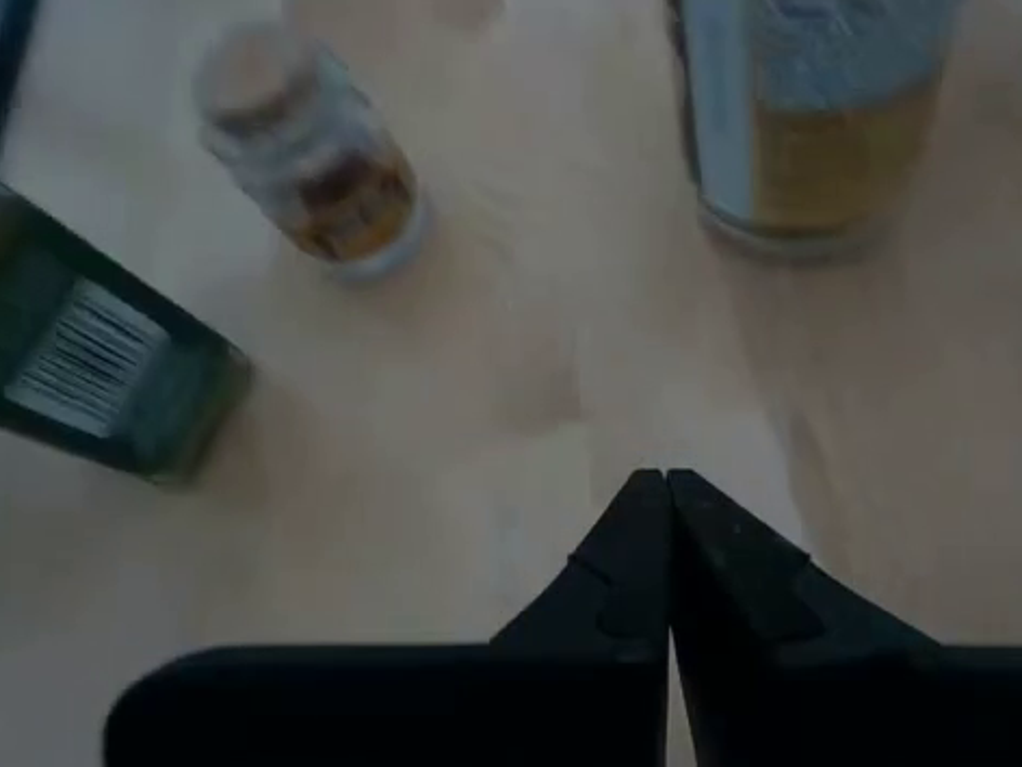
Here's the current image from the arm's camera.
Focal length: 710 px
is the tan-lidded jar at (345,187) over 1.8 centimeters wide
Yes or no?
Yes.
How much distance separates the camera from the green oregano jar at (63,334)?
Approx. 14.8 centimeters.
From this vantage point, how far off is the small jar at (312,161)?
Approx. 17.2 centimeters.
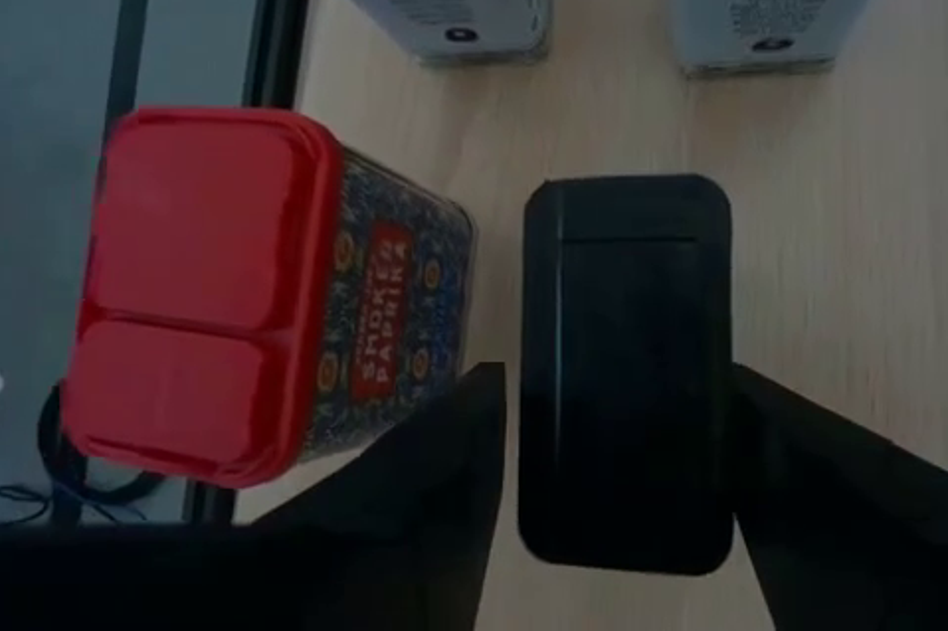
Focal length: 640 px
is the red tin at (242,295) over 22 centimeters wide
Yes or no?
No.
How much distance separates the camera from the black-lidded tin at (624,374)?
Approx. 8.9 centimeters.
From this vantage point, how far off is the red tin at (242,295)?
Approx. 10.8 centimeters.
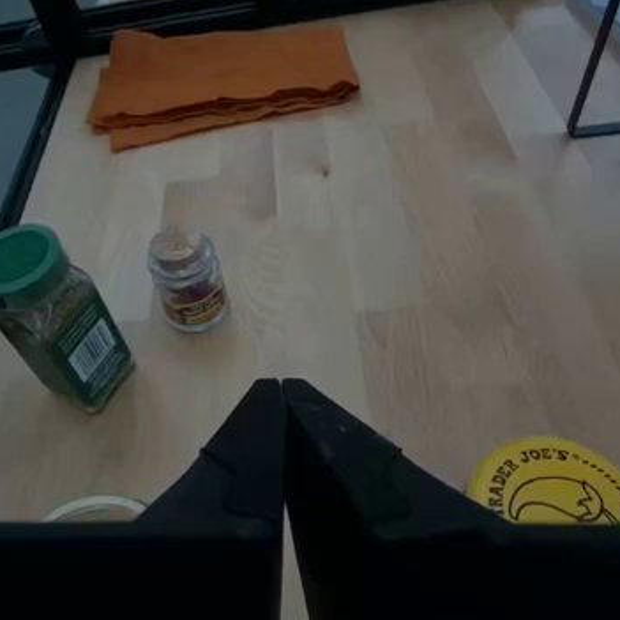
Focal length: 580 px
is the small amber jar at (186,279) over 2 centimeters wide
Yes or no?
Yes.
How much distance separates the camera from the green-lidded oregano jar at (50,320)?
Approx. 27.6 centimeters.
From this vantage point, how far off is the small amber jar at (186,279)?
Approx. 32.6 centimeters.
